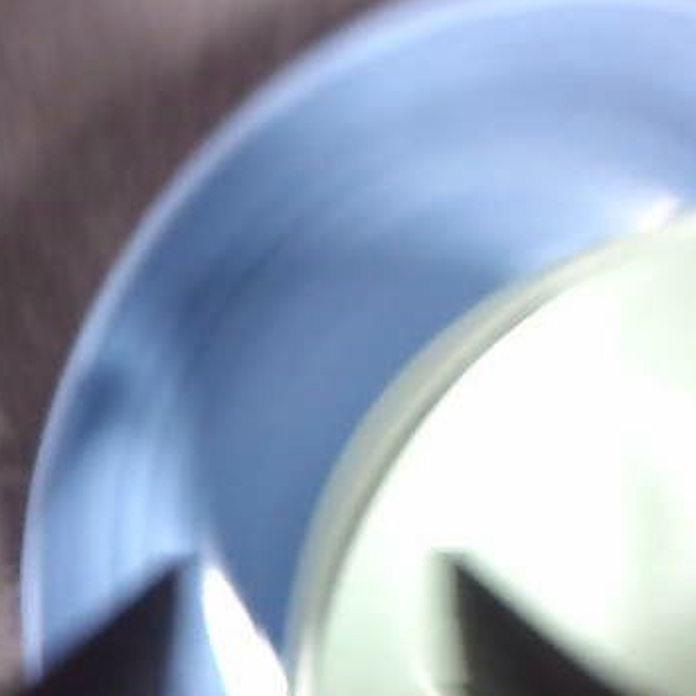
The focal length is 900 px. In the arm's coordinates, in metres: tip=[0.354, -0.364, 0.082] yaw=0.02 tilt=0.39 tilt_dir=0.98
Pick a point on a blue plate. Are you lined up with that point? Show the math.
Blue plate: at (526, 111)
Where the gripper would land: (270, 510)
Error right in the picture ≈ 0.046 m
Error up in the picture ≈ 0.073 m
Picture right, in the arm's axes = (cos(yaw), sin(yaw)) = (cos(0.02), sin(0.02)) = (1.000, 0.020)
Picture up, in the arm's axes = (-sin(yaw), cos(yaw)) = (-0.020, 1.000)
Move = error right * picture right + error up * picture up = 0.046 * (1.000, 0.020) + 0.073 * (-0.020, 1.000) = (0.045, 0.074) m
Goal = tip + move = (0.354, -0.364) + (0.045, 0.074) = (0.399, -0.290) m
Length of the move = sqrt(0.045^2 + 0.074^2) = 0.087 m
Lined up (within 0.02 m)? 0.087 >= 0.02, so no
